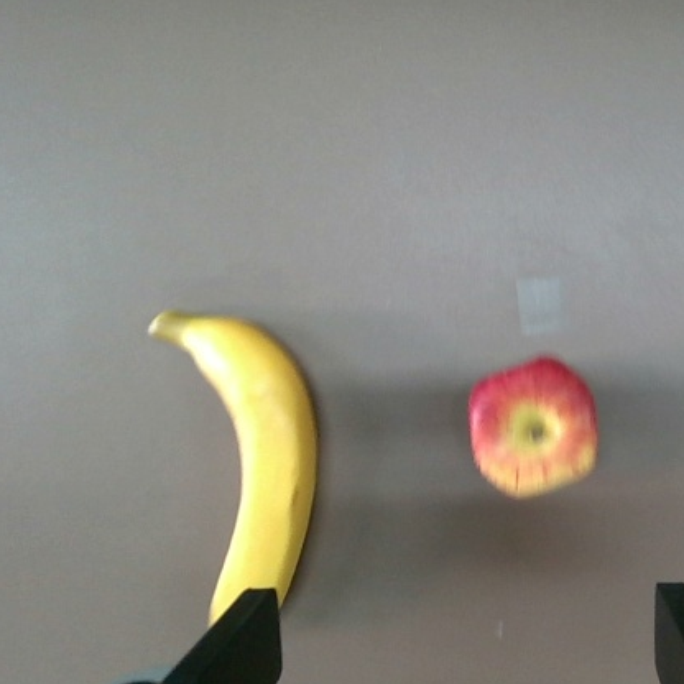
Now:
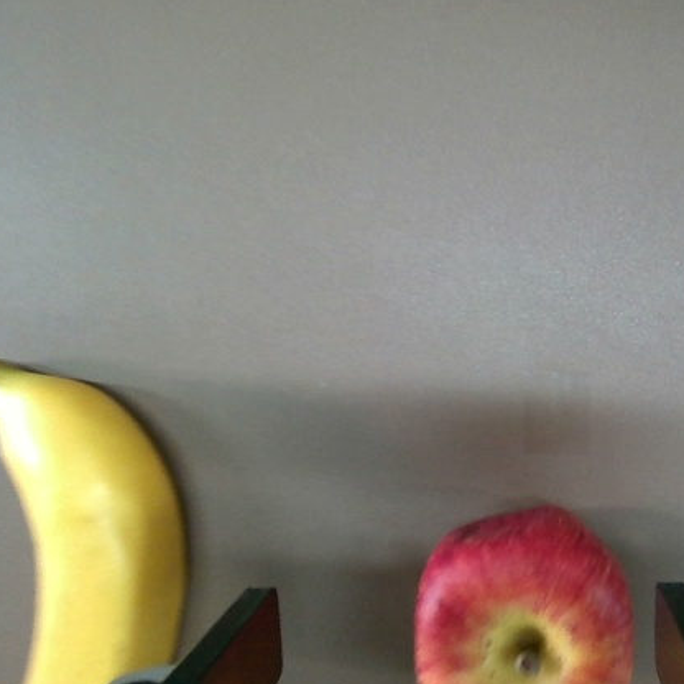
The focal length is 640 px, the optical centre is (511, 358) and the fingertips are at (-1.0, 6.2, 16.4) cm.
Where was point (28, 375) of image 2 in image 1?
[203, 319]
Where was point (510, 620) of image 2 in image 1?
[523, 414]
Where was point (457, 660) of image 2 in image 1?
[495, 439]
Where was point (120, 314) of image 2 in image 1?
[253, 273]
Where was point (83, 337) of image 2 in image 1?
[230, 292]
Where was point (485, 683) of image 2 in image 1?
[512, 449]
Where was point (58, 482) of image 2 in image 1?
[239, 378]
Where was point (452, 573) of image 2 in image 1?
[487, 394]
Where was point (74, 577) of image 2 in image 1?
[259, 431]
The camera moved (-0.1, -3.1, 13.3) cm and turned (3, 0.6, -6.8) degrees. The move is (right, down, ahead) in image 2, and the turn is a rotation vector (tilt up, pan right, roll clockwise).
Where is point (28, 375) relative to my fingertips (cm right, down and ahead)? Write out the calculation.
In image 1: (203, 319)
Lens distortion: small
Without the rotation = (203, 319) rotated by (-3, -0.6, 6.8) degrees = (201, 316)
Disparity in x = 201 - 28 = 173 px
Pixels from centre = 201 - 511 = -310 px
Depth = (focal length * move right - pixels from centre * move ahead) / disparity = (640 * (-0.1) - (-310) * 13.3) / 173 = (-64 - (-4123)) / 173 = 4059 / 173 = 23.5 cm
Right of the camera ~ -18.0 cm
Down from the camera ~ 0.6 cm
Offset = (right, down, depth) - fingertips = (-18.0, 0.6, 23.5) - (-1.0, 6.2, 16.4) = (-17.0, -5.6, 7.1) cm
If I closed now, would that point be between the fingertips? no
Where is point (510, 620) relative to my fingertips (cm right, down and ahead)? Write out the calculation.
In image 1: (523, 414)
Lens distortion: small
Without the rotation = (523, 414) rotated by (-3, -0.6, 6.8) degrees = (508, 449)
Disparity in y = 449 - 620 = -171 px
Pixels from centre = 449 - 358 = 91 px
Depth = (focal length * move down - pixels from centre * move ahead) / disparity = (640 * (-3.1) - 91 * 13.3) / (-171) = (-1984 - 1210.3) / (-171) = -3194.3 / (-171) = 18.7 cm
Right of the camera = (x - centre x) * depth / focal length = (510 - 511) * 18.7 / 640 = 0.0 cm
Down from the camera = (y - centre y) * depth / focal length = (620 - 358) * 18.7 / 640 = 7.7 cm
Offset = (right, down, depth) - fingertips = (0.0, 7.7, 18.7) - (-1.0, 6.2, 16.4) = (1.0, 1.5, 2.3) cm
If I closed now, would that point be between the fingertips? no
